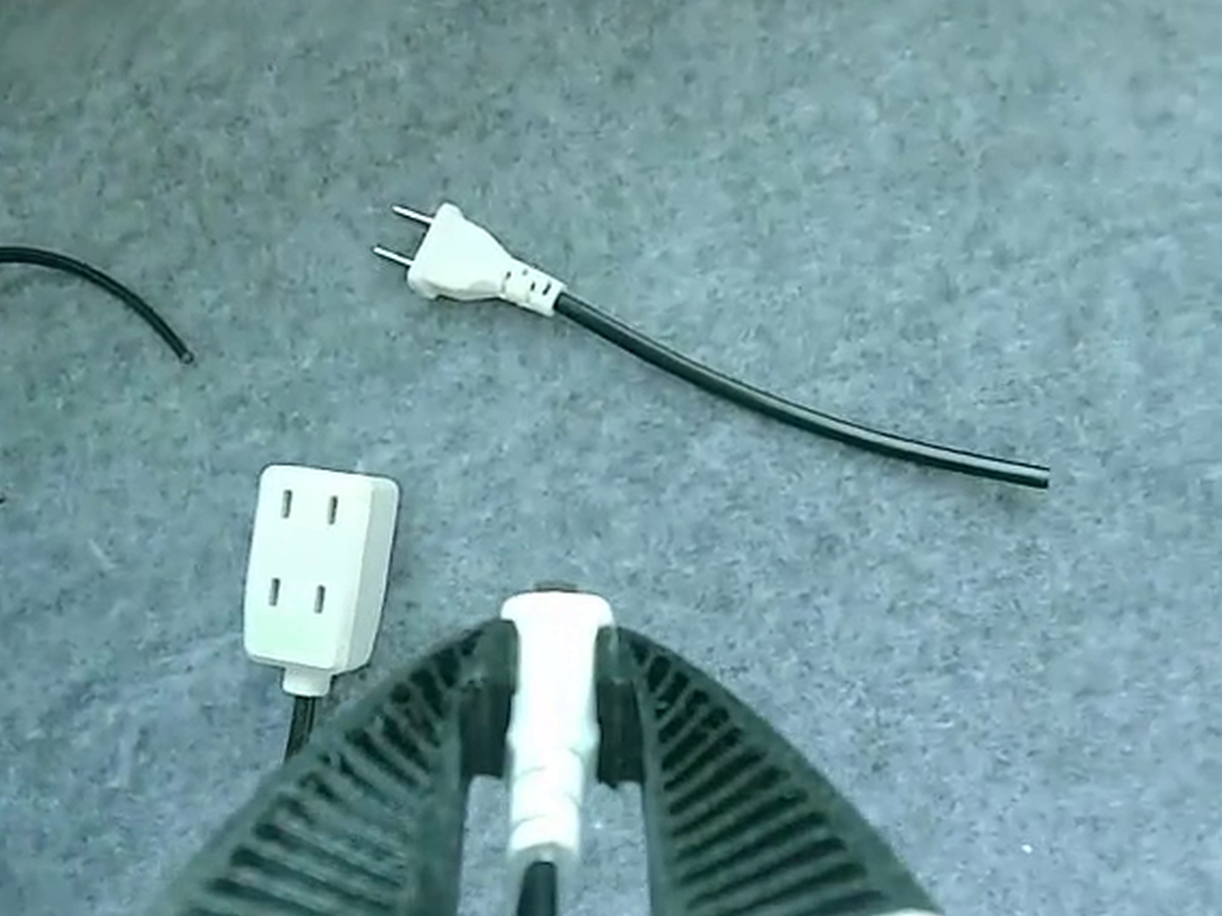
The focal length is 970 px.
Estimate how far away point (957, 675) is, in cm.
24.1
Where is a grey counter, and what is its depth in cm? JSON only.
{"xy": [990, 218], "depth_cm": 25.2}
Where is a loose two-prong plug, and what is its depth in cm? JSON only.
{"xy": [462, 257], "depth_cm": 25.6}
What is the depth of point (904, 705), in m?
0.241
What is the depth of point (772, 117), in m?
0.262
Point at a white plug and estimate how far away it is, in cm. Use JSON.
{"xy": [552, 679], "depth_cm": 12.3}
